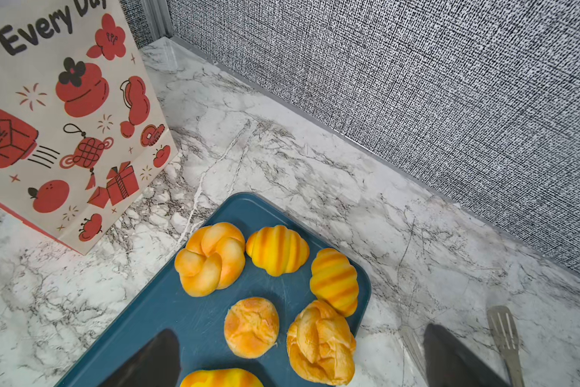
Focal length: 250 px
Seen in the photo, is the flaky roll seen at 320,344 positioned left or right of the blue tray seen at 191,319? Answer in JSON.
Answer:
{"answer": "right"}
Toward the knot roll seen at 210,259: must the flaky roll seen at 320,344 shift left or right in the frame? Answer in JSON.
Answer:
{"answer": "left"}
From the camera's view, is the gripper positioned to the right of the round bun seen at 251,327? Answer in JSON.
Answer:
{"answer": true}
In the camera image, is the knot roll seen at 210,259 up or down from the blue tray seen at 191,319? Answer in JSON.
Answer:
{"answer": "up"}
